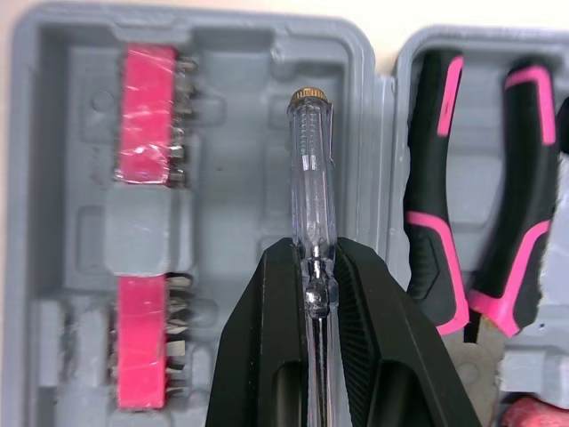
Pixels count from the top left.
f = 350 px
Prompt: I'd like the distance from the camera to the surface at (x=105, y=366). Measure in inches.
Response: 4.8 inches

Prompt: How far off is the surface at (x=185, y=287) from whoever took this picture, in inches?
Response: 4.9 inches

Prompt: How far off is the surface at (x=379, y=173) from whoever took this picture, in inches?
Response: 4.6 inches

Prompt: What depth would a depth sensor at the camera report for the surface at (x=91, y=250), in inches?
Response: 5.0 inches

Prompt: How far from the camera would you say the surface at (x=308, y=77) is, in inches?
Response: 4.8 inches

